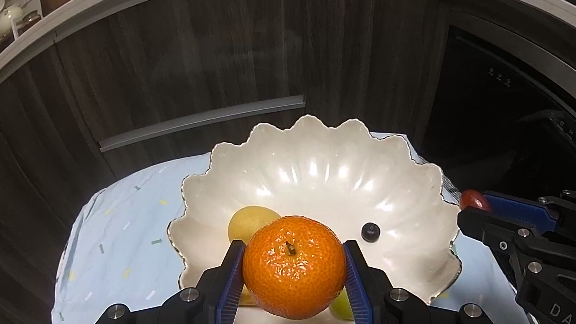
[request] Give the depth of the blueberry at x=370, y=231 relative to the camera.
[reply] ~26.5 cm
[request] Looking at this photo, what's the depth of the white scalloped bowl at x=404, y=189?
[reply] ~28.3 cm
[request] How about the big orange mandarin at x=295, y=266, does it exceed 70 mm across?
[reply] No
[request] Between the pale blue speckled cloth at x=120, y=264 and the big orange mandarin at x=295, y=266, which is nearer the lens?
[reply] The big orange mandarin
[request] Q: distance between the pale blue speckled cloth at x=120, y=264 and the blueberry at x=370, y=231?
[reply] ~30.1 cm
